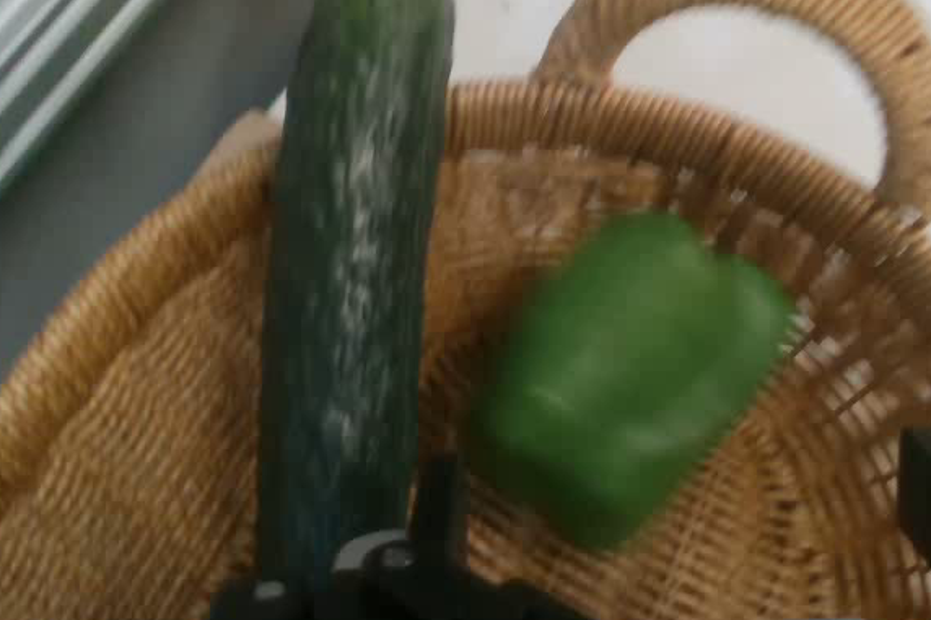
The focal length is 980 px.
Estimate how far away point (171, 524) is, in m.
0.275
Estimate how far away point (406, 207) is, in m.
0.227
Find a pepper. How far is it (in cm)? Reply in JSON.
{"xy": [627, 373], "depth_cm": 25.7}
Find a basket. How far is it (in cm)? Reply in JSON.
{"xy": [108, 454], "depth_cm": 26.2}
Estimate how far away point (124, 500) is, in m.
0.267
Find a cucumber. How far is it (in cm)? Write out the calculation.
Location: (354, 241)
Edges: (273, 238), (425, 252)
Size in the image = √((425 − 273)² + (252 − 238)²) = 153 px
Actual size ≈ 3.5 cm
Distance from the camera = focal length × actual size / size in the image = 980 × 3.5 / 153 = 22.4 cm
